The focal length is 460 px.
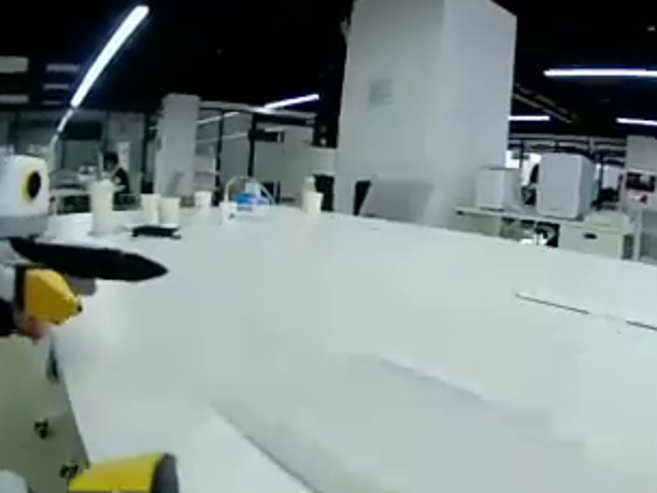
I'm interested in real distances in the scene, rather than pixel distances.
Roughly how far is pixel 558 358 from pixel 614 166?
5.440m

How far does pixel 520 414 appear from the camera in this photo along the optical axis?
0.278 metres

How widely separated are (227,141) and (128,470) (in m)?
6.166

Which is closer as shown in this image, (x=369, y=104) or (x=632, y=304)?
(x=632, y=304)

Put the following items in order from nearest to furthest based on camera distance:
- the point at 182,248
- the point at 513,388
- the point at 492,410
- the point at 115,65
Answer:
the point at 492,410 < the point at 513,388 < the point at 182,248 < the point at 115,65

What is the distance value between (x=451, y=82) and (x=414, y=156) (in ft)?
2.049

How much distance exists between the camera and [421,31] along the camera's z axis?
10.329ft

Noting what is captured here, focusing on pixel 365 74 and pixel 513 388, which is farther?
pixel 365 74

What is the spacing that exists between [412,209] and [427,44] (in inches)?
68.51

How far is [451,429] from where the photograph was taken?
265 millimetres

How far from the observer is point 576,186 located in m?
2.367

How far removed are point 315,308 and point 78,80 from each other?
7064 millimetres

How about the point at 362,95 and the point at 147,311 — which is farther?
the point at 362,95

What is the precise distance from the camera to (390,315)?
0.509m

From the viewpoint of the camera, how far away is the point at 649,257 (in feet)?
6.447

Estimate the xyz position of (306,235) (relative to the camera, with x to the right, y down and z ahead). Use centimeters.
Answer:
(-5.5, -2.7, 115.5)

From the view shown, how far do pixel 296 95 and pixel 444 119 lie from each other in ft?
9.241

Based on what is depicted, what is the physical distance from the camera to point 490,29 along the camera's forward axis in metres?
3.330

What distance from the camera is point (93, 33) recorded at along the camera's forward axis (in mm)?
4580

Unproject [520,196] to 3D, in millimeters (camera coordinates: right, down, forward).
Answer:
(1283, -348, 2871)

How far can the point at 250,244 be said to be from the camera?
992mm

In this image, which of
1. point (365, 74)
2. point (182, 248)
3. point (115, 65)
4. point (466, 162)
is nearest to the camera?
point (182, 248)

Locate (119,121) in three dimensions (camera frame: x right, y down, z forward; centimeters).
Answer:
(-326.2, -186.9, 624.4)
